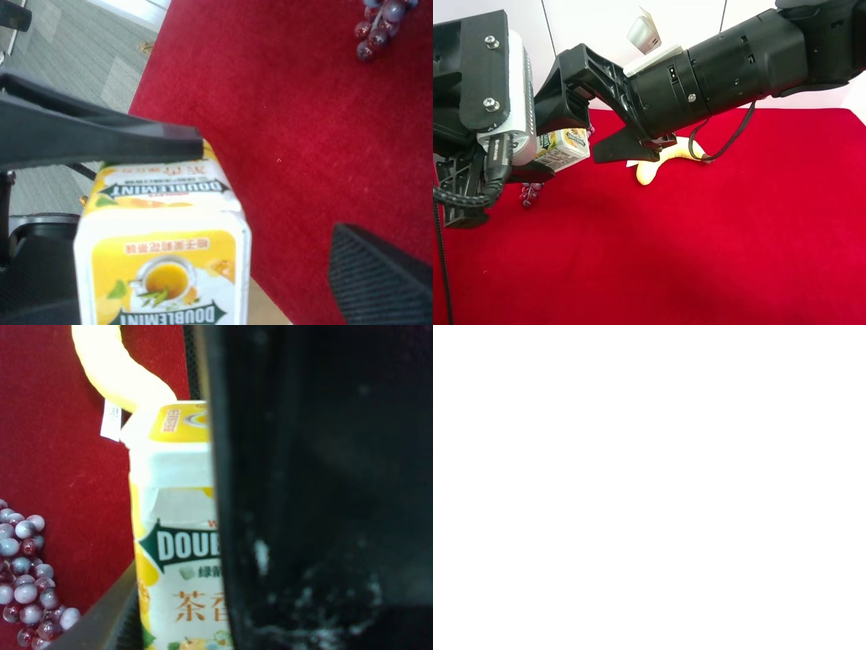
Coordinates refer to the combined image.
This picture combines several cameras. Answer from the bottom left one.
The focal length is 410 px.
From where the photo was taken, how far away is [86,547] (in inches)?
16.41

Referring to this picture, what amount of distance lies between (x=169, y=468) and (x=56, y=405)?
0.429 metres

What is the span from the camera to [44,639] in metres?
0.360

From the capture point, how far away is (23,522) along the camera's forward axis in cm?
40.8

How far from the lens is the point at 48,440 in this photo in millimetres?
450

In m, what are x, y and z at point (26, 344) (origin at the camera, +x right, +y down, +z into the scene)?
(-0.222, -0.166, 0.480)

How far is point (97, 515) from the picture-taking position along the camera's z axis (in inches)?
16.45

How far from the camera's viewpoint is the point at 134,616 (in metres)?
0.083

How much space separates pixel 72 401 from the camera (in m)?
0.447

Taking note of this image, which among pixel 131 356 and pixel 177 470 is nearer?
pixel 177 470

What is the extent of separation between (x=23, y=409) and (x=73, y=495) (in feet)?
0.400

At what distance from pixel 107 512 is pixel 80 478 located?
4.9 cm

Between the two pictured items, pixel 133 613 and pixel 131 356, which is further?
pixel 131 356

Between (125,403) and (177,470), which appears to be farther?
(125,403)

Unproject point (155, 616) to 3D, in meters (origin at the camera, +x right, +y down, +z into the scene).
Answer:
(-0.012, 0.024, 0.077)

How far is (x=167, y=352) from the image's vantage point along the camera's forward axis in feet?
1.377

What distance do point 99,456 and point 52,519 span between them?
0.083 metres
